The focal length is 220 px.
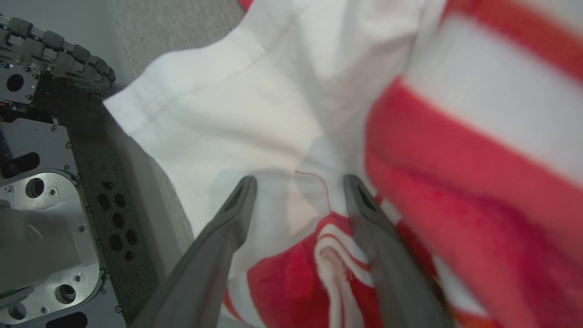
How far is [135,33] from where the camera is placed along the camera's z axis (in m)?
0.121

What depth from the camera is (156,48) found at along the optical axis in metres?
0.117

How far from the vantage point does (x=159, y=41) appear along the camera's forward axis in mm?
116

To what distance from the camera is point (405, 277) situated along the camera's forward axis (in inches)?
2.48

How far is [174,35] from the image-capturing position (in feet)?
0.370
